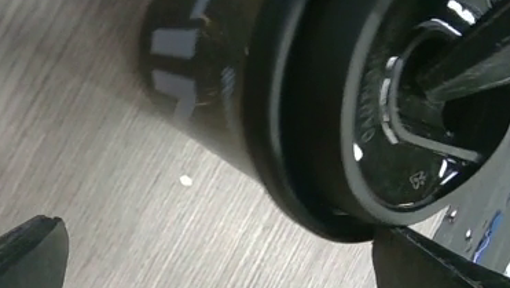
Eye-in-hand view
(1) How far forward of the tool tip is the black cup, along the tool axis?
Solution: 0.010 m
